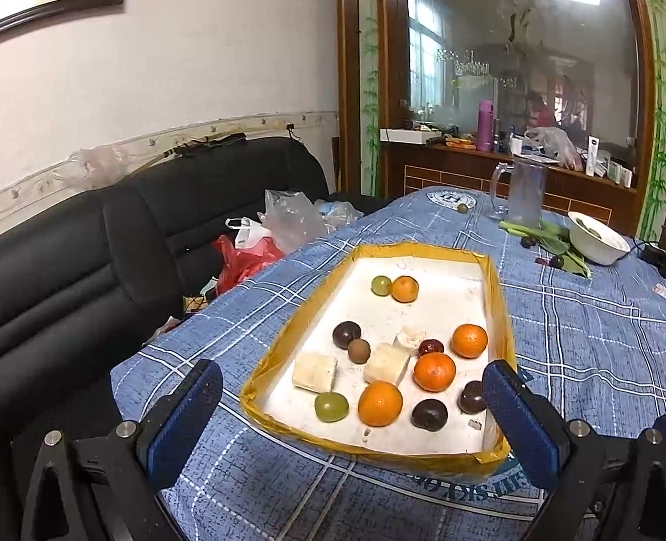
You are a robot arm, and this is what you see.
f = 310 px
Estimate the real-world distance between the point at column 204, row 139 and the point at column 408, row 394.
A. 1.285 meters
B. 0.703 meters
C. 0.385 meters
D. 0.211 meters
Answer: A. 1.285 meters
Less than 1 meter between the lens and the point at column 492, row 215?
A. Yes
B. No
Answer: A. Yes
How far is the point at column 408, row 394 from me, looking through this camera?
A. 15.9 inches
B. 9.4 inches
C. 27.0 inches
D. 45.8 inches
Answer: B. 9.4 inches
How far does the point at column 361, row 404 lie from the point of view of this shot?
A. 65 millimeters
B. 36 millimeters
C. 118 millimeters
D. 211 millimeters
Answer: D. 211 millimeters
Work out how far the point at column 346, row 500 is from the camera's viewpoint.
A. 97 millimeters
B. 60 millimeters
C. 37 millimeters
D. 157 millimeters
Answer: D. 157 millimeters
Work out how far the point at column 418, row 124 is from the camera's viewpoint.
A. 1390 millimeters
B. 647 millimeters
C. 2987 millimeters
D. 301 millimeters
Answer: A. 1390 millimeters
